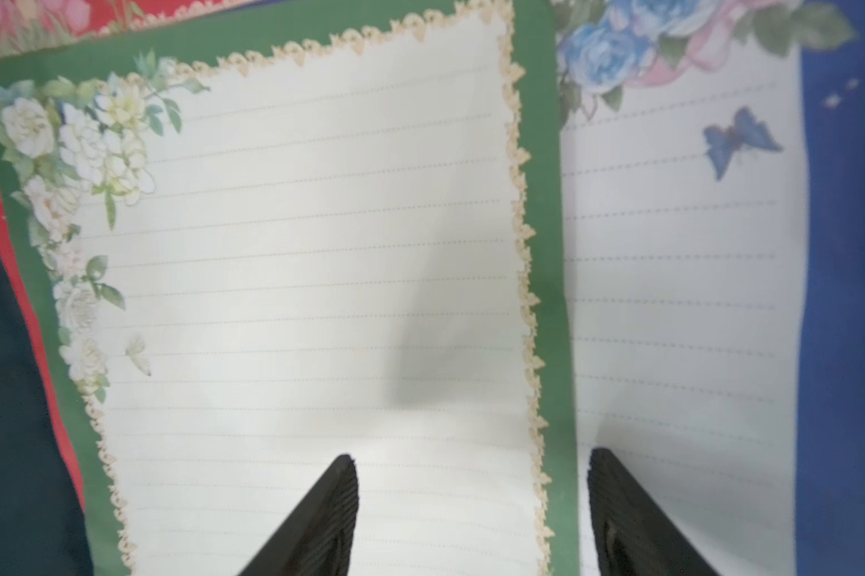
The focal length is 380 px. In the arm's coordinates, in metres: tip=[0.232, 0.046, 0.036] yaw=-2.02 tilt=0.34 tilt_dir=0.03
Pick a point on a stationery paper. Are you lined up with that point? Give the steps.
Stationery paper: pixel (284, 213)
Where the gripper would land: (476, 448)
Gap right in the picture ≈ -0.052 m
Gap up in the picture ≈ 0.060 m
Picture right, in the arm's axes = (cos(yaw), sin(yaw)) = (cos(-2.02), sin(-2.02)) = (-0.434, -0.901)
Picture up, in the arm's axes = (-sin(yaw), cos(yaw)) = (0.901, -0.434)
Move = gap right × picture right + gap up × picture up = -0.052 × (-0.434, -0.901) + 0.060 × (0.901, -0.434) = (0.077, 0.021) m
Target = tip + move = (0.232, 0.046) + (0.077, 0.021) = (0.309, 0.067) m
Length of the move = √(0.077² + 0.021²) = 0.080 m
Lined up (within 0.02 m)? 0.080 ≥ 0.02, so no
